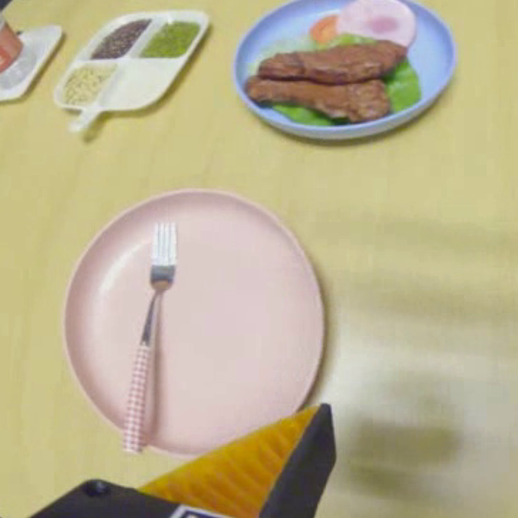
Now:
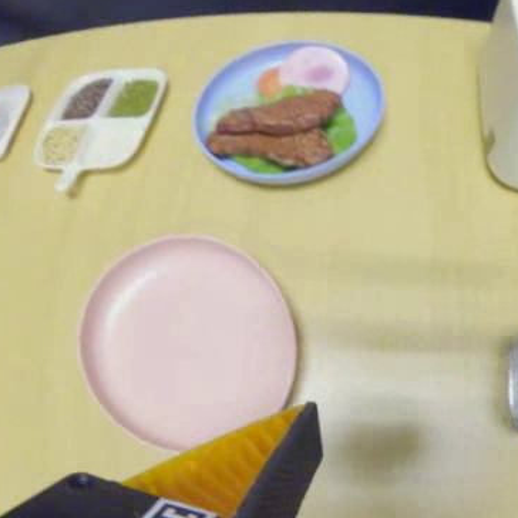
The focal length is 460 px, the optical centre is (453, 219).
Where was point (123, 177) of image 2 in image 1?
[146, 121]
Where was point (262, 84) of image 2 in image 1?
[316, 31]
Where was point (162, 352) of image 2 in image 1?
[159, 324]
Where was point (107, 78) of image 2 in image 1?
[145, 20]
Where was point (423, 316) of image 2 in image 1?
[481, 310]
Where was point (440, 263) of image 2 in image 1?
[508, 248]
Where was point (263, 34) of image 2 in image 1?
out of view
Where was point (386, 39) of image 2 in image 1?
out of view
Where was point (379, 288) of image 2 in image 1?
[431, 271]
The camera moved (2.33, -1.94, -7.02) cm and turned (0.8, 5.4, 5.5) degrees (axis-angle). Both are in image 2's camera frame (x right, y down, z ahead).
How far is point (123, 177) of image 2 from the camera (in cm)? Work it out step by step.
Match in image 1: (146, 121)
Lens distortion: too large to triangulate
Depth by eye ≈ 39.4 cm
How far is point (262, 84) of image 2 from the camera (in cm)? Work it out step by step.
Match in image 1: (316, 31)
Lens distortion: too large to triangulate
Depth by eye ≈ 46.9 cm
